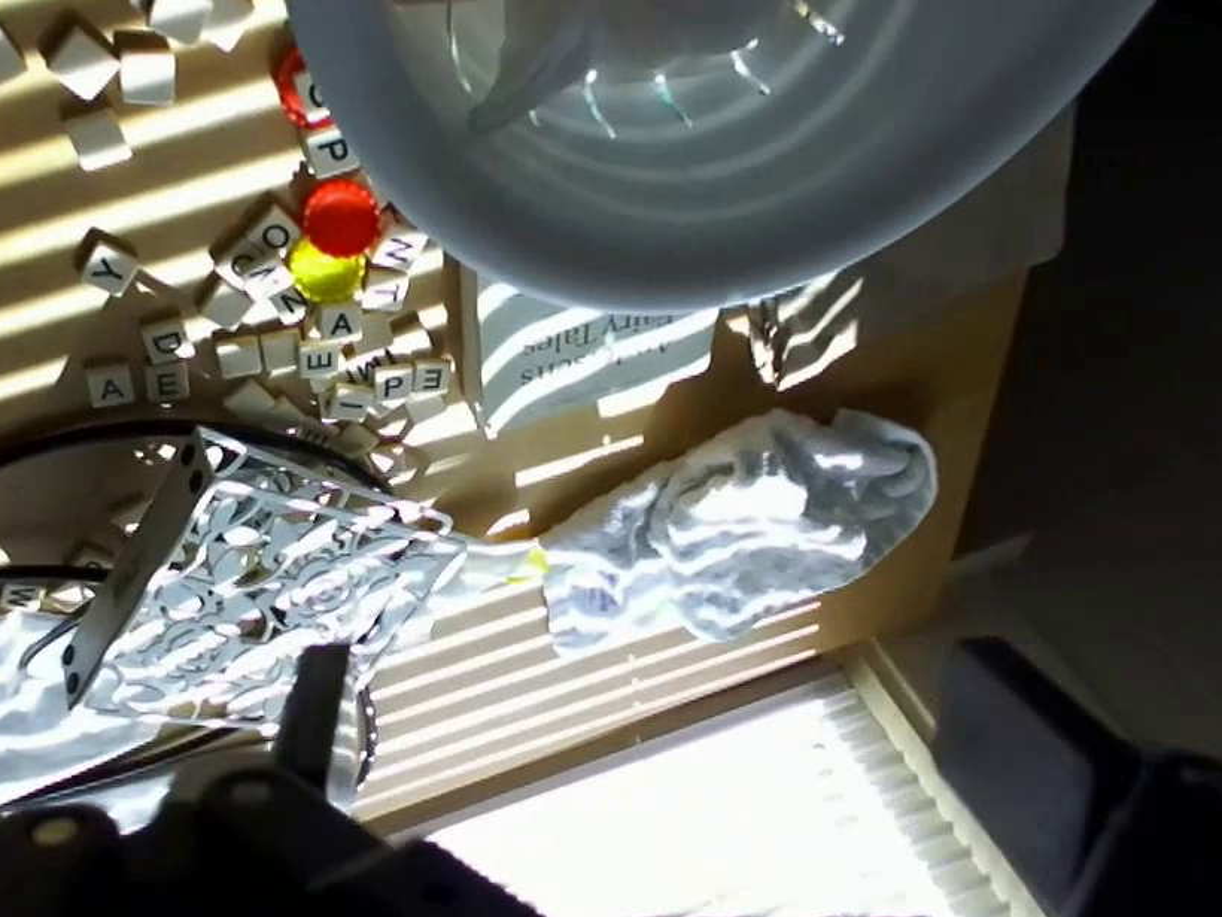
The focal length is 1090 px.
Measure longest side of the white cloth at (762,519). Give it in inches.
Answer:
That's around 10.2 inches.
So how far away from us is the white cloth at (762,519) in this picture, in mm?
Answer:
Depth: 640 millimeters.
